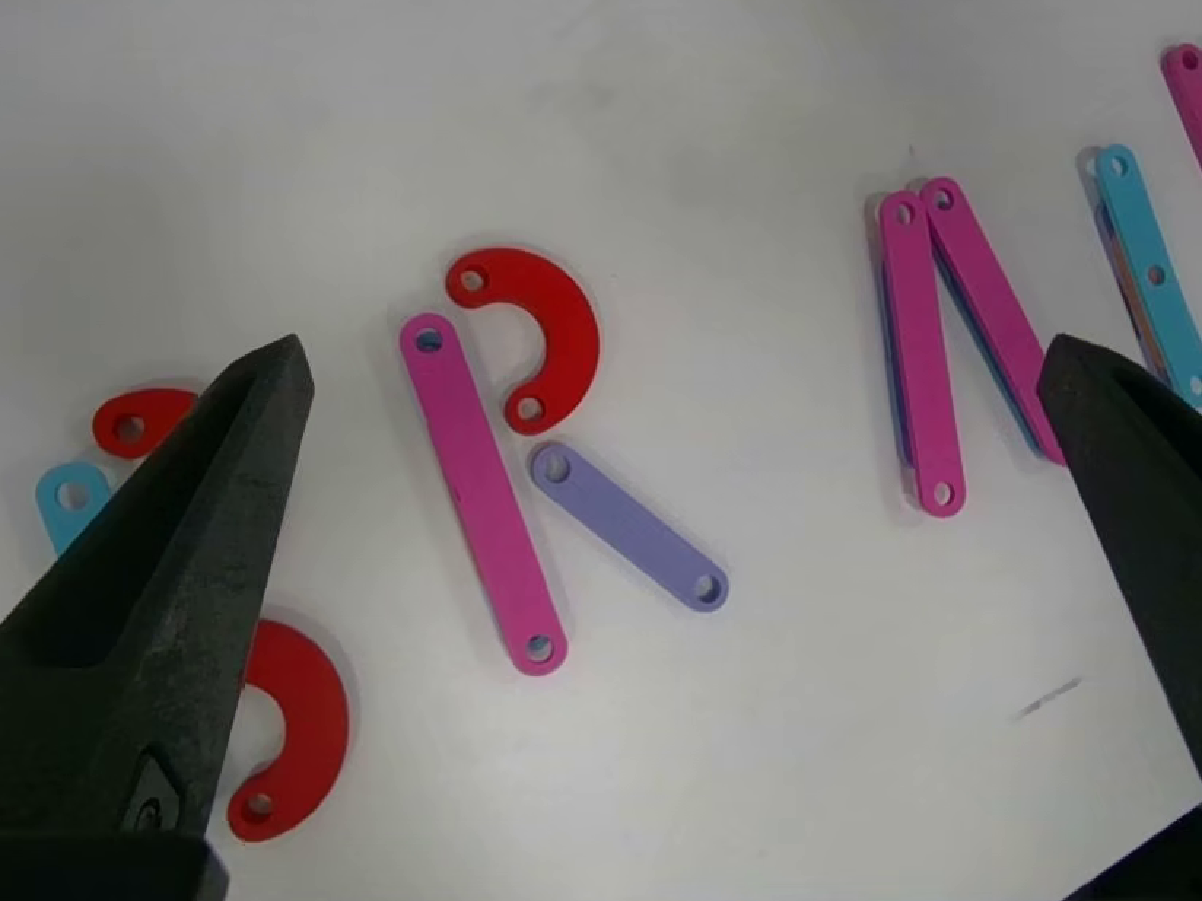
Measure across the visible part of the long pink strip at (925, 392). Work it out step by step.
Real span ≈ 13.0 cm
Endpoints: (898, 193), (942, 516)
Span in the image = √((942 - 898)² + (516 - 193)²) = 326 px
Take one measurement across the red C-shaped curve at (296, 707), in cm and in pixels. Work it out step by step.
Real span ≈ 6.3 cm
Endpoints: (279, 833), (306, 637)
Span in the image = √((306 - 279)² + (833 - 637)²) = 198 px
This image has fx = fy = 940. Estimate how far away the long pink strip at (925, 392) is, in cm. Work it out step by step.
Distance from the camera = focal length × real span / span in the image = 940 × 13.0 / 326 = 37.5 cm
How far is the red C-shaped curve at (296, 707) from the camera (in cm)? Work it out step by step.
Distance from the camera = focal length × real span / span in the image = 940 × 6.3 / 198 = 29.9 cm
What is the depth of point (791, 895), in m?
0.346
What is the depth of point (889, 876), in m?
0.357
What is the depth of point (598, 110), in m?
0.361
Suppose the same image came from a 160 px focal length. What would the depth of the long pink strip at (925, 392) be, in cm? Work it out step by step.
Distance from the camera = focal length × real span / span in the image = 160 × 13.0 / 326 = 6.4 cm
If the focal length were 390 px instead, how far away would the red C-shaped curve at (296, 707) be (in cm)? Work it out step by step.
Distance from the camera = focal length × real span / span in the image = 390 × 6.3 / 198 = 12.4 cm
